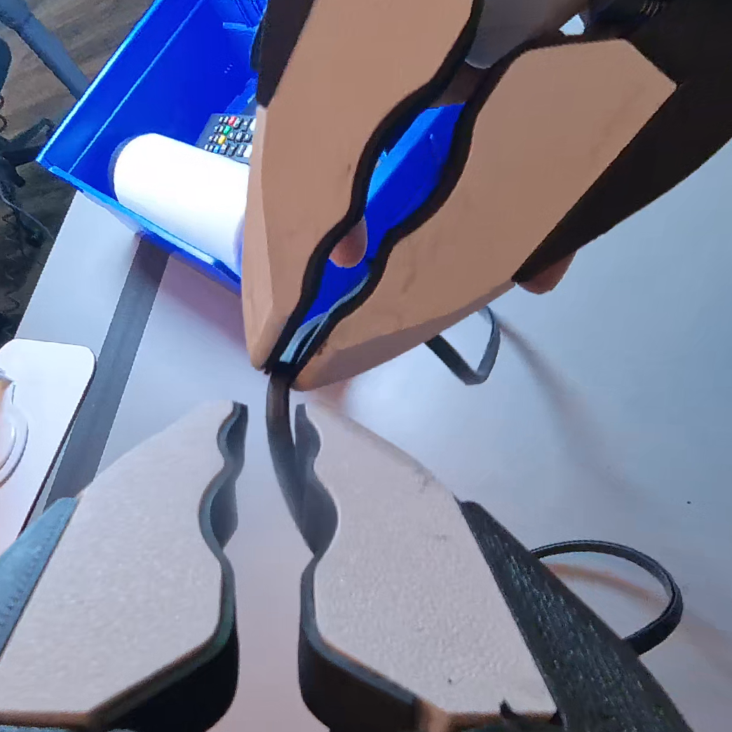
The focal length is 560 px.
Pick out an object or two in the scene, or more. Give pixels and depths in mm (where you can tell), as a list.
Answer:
- grey table (727, 392): 288 mm
- black flat cable (282, 451)
- white roll (181, 188): 409 mm
- blue bin (152, 79): 510 mm
- remote (228, 134): 502 mm

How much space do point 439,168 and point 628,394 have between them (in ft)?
0.63

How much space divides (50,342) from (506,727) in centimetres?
57.0

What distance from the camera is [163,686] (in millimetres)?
58

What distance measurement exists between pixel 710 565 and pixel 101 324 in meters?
0.47

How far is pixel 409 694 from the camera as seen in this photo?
62mm

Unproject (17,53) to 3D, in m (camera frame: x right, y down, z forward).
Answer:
(-1.987, -1.729, 3.156)

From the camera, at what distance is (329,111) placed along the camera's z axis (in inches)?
4.64

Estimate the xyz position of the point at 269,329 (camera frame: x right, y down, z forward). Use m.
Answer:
(-0.024, -0.008, 0.131)

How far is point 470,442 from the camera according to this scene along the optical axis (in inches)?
12.53

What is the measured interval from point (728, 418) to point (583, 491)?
0.07m

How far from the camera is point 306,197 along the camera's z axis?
0.12 meters

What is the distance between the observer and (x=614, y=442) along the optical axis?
29.3 centimetres

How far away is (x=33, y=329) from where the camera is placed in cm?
54.2

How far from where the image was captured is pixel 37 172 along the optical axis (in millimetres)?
2354
